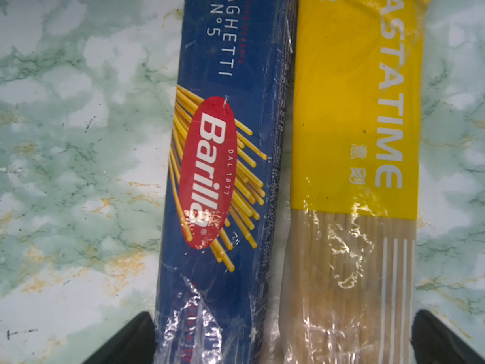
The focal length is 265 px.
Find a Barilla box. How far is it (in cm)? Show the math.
Position in the image: (223, 149)
Edge pixels: (167, 178), (276, 189)
Span in the image = √((276 - 167)² + (189 - 178)²) = 110 px
Actual span ≈ 6.7 cm
Depth = focal length × actual span / span in the image = 265 × 6.7 / 110 = 16.1 cm
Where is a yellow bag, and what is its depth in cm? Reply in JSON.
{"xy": [353, 107], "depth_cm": 15.6}
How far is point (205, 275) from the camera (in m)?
0.147
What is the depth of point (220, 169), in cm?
15.4
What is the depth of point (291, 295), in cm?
15.6
